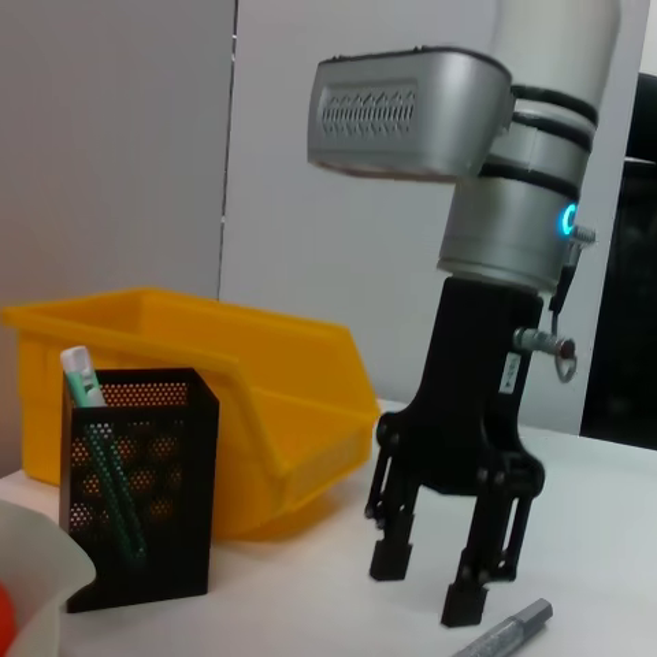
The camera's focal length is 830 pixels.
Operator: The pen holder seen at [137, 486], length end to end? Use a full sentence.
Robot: End to end, the pen holder seen at [137, 486] spans about 12.8 centimetres.
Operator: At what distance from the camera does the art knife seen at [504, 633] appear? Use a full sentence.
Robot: The art knife seen at [504, 633] lies at roughly 43.0 centimetres from the camera.
